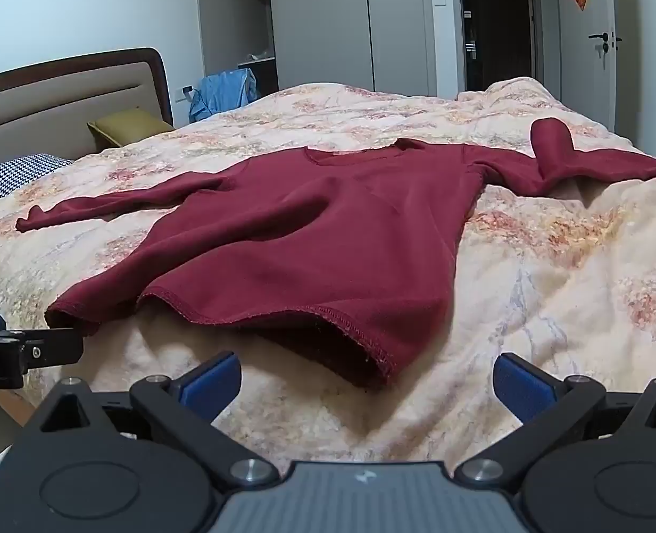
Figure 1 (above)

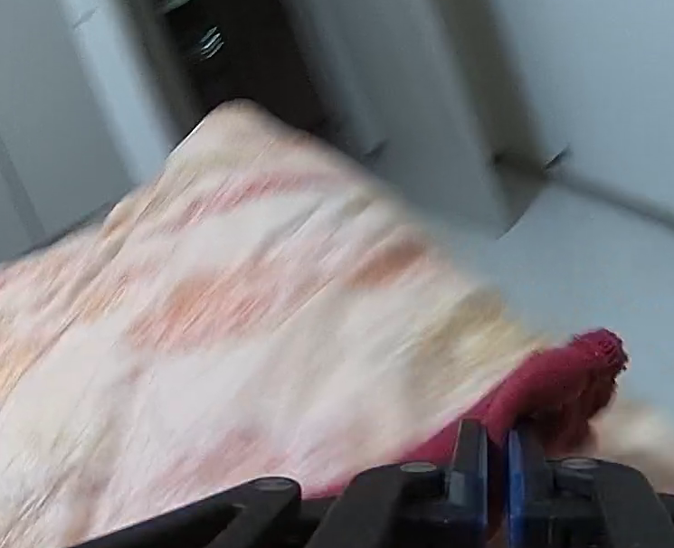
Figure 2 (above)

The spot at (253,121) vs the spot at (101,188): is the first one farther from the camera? no
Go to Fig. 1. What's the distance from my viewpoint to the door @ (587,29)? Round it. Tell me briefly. Roughly 1.8 meters from the viewpoint.
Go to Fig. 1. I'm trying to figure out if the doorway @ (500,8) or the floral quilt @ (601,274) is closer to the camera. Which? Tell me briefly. It's the floral quilt.
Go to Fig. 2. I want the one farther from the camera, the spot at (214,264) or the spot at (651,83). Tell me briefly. The spot at (651,83) is further.
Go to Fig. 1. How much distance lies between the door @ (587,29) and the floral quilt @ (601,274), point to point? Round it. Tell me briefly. I get 2.5 meters.
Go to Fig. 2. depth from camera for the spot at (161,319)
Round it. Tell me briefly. Approximately 0.5 meters.
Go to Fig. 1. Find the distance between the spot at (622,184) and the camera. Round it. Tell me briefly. Looks like 0.4 meters.
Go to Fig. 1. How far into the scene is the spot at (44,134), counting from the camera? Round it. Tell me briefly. 1.5 meters.
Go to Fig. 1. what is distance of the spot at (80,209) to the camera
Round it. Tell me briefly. Close to 0.6 meters.
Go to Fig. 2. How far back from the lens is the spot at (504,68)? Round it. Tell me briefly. The depth is 2.1 meters.
